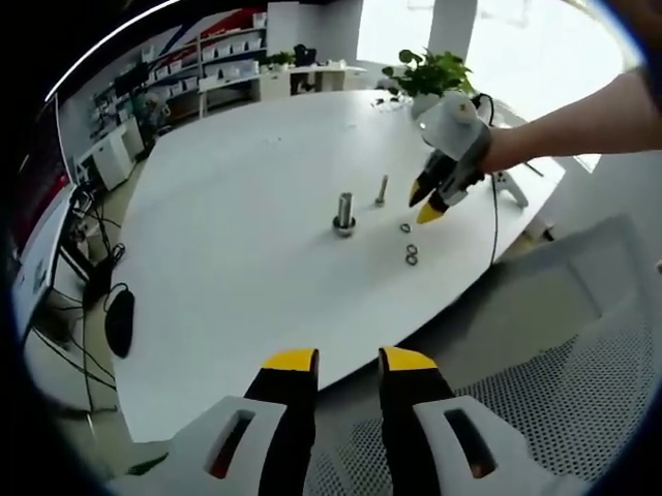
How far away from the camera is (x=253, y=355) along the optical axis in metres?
0.219

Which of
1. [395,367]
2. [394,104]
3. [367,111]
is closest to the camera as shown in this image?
[395,367]

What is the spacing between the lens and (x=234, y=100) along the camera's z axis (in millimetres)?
3595

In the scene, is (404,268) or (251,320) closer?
(251,320)

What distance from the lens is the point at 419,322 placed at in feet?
0.845

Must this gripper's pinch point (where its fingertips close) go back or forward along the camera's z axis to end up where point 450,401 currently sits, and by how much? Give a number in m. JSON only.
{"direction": "back", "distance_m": 0.067}

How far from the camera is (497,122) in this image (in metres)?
1.053

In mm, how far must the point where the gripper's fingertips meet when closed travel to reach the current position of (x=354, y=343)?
128

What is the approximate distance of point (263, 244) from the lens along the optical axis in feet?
1.039

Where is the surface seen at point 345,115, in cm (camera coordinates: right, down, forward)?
(0.1, -51.7, 71.3)

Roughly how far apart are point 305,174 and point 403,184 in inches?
8.21

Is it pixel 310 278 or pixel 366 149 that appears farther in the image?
pixel 366 149

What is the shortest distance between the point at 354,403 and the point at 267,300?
0.165m

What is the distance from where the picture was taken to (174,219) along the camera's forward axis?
34.0cm

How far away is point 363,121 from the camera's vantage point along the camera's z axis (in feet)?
2.216

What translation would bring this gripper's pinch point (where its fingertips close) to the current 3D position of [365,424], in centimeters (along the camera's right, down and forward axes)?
(2.4, 13.5, 5.8)

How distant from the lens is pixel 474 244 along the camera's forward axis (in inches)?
13.75

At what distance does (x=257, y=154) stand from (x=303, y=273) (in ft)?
1.259

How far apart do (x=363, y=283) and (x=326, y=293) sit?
0.168ft

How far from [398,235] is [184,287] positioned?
13.62 inches

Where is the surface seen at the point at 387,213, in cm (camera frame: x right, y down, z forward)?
(7.3, -6.8, 37.6)

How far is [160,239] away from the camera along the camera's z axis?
30.8 centimetres

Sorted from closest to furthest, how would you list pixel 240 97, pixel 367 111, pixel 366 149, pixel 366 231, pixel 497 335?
1. pixel 497 335
2. pixel 366 231
3. pixel 366 149
4. pixel 367 111
5. pixel 240 97

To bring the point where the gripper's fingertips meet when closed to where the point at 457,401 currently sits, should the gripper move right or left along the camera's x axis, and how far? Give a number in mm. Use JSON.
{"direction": "right", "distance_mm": 42}

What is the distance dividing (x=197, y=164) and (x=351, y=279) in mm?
530

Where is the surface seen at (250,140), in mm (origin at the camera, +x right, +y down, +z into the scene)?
(-285, -336, 551)

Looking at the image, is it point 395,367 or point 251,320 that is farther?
point 251,320
